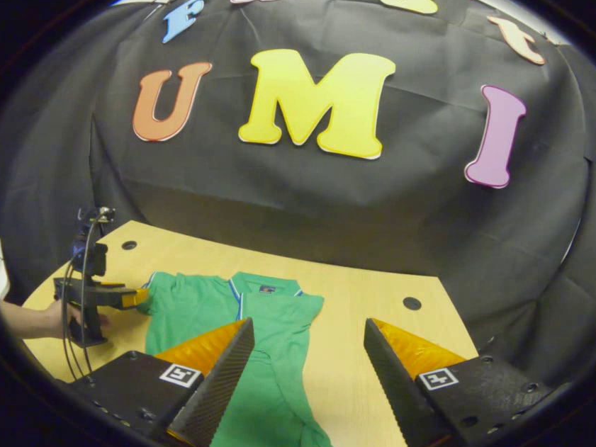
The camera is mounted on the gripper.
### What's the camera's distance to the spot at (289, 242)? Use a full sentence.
The distance between the lens and the spot at (289, 242) is 25.5 in.

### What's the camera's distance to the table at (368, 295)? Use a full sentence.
The distance between the lens and the table at (368, 295) is 21.5 in.

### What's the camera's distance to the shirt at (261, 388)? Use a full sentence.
The distance between the lens and the shirt at (261, 388) is 10.6 in.

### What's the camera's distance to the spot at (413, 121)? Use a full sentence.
The distance between the lens and the spot at (413, 121) is 16.6 in.

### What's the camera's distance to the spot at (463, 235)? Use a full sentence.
The distance between the lens and the spot at (463, 235) is 20.5 in.

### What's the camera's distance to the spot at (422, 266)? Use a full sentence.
The distance between the lens and the spot at (422, 266) is 24.4 in.

